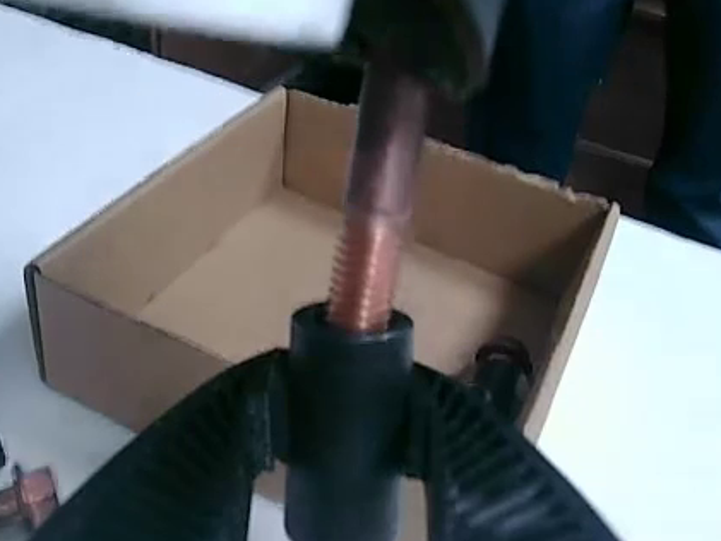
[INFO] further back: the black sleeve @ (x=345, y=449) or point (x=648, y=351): point (x=648, y=351)
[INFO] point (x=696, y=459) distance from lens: 28.0 cm
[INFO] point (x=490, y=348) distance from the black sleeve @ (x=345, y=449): 18.6 cm
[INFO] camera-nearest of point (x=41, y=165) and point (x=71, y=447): point (x=71, y=447)
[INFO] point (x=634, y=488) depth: 26.5 cm
